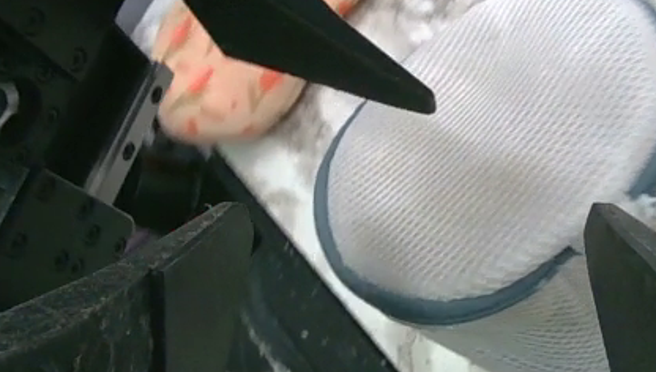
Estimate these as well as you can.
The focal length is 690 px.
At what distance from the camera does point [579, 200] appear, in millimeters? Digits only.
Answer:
208
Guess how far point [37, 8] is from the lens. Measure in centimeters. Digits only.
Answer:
16.4
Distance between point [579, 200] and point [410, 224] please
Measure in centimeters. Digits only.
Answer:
6.7
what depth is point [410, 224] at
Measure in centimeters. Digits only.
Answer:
25.3
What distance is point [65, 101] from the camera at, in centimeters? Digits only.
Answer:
18.7
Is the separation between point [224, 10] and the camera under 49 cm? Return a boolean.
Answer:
true
